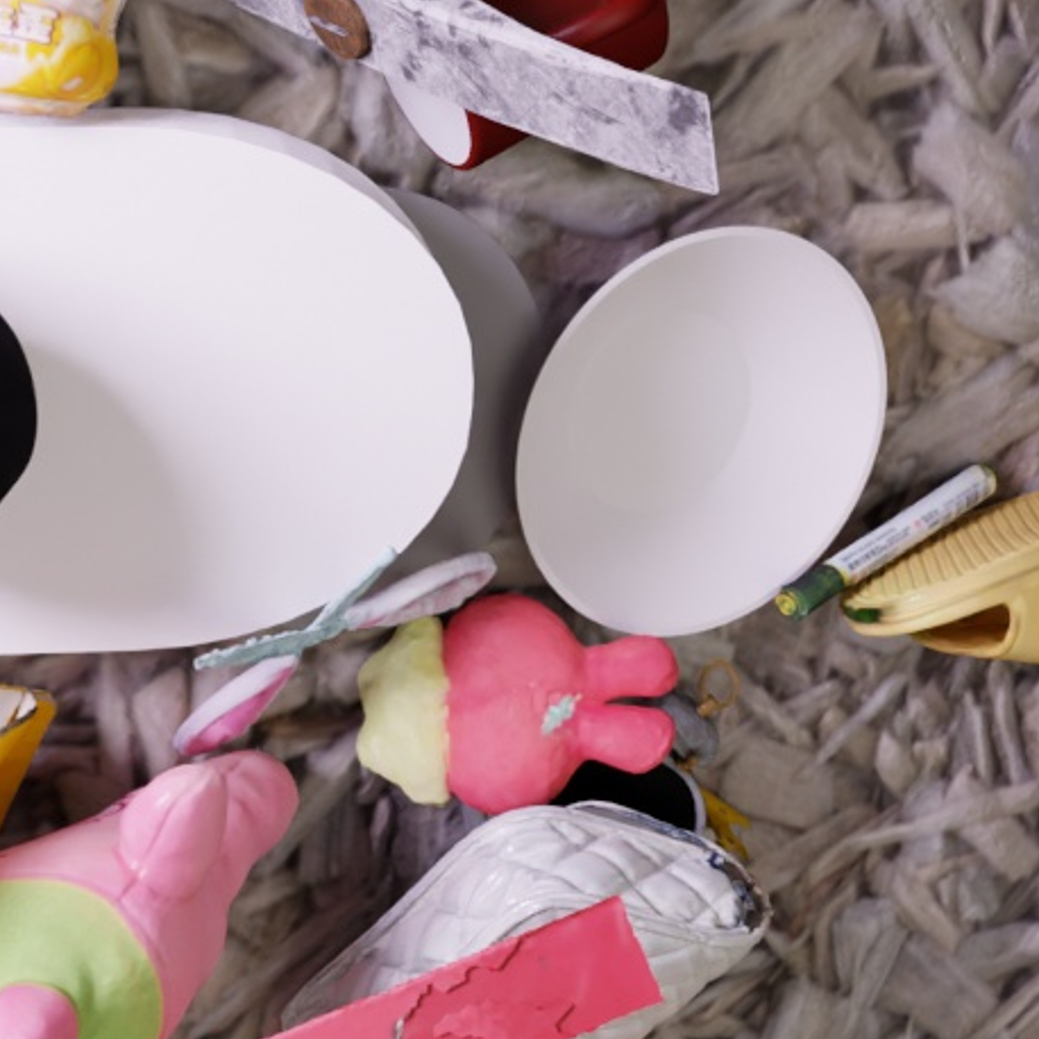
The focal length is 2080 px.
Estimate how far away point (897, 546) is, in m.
0.909
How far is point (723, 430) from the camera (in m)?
0.845
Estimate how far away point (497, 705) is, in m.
0.833
